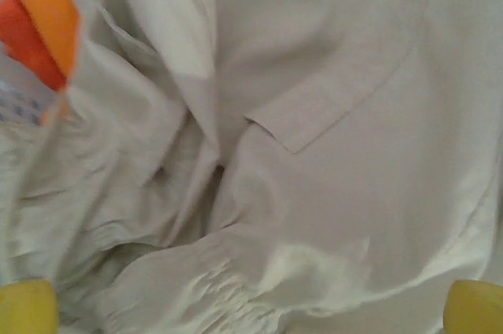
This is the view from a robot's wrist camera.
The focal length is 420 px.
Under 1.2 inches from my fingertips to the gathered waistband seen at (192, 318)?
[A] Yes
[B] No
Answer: [B] No
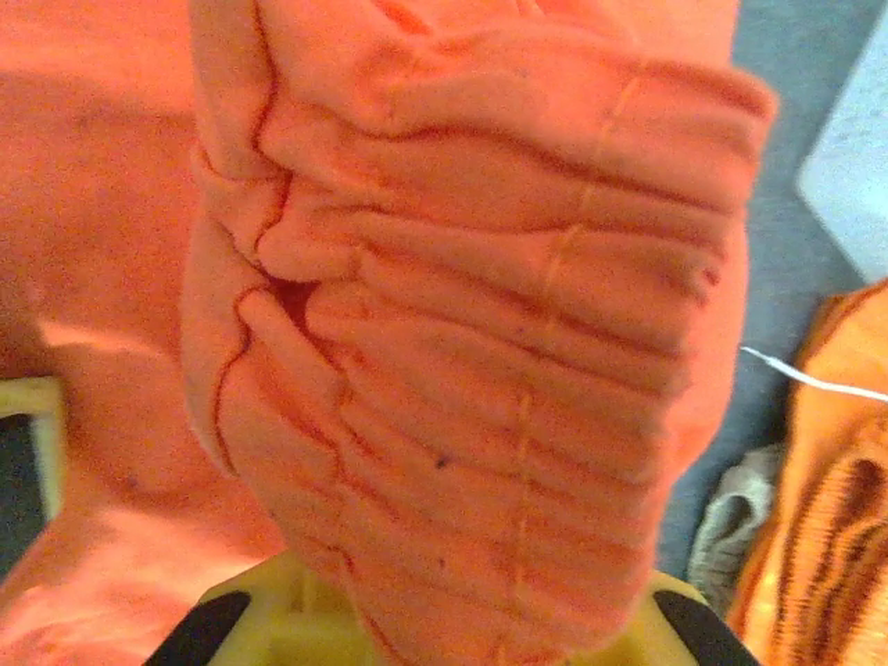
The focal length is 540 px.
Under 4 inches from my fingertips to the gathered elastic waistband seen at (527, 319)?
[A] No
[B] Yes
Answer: [B] Yes
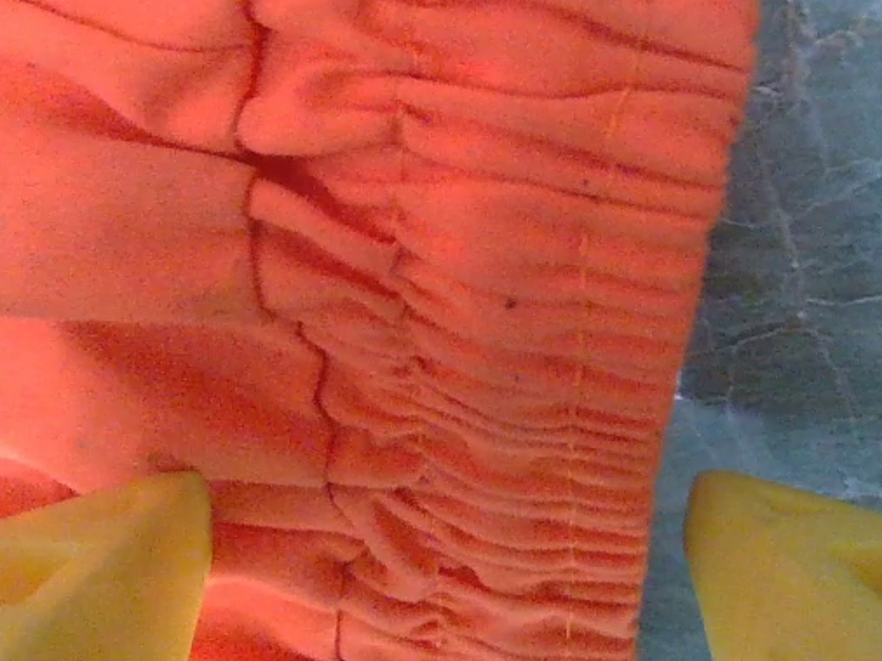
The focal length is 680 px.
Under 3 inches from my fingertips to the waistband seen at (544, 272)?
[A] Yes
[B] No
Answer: [A] Yes
